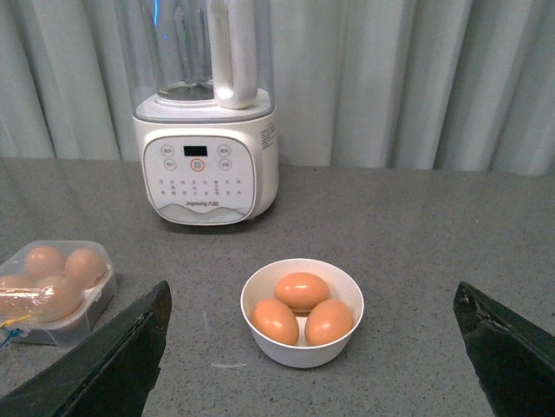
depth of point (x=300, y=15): 24 inches
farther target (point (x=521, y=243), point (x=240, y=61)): Point (x=521, y=243)
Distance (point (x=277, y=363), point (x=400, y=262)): 9 inches
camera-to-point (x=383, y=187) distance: 26 inches
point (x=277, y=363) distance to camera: 13 inches
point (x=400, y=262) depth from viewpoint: 18 inches
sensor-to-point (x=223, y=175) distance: 18 inches
